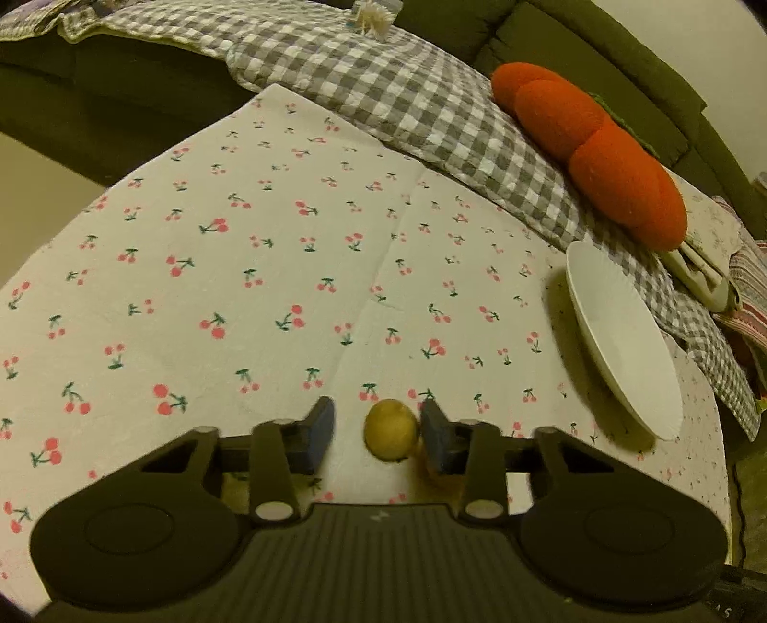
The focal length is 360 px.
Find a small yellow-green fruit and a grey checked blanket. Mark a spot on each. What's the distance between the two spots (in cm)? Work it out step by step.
Small yellow-green fruit: pixel (391, 430), depth ≈ 15.8 cm
Grey checked blanket: pixel (408, 96), depth ≈ 32.4 cm
Difference in the image plane ≈ 28.9 cm
Depth difference = 32.4 - 15.8 = 16.6 cm
Total distance = sqrt(difference in the image plane^2 + depth difference^2) = sqrt(28.9^2 + 16.6^2) = 33.3 cm
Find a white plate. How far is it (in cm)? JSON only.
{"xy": [623, 345], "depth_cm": 32.5}
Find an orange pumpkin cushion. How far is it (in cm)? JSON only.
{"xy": [589, 143], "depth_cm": 32.0}
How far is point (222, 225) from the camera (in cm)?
20.1
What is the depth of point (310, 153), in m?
0.283
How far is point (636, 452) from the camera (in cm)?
24.9
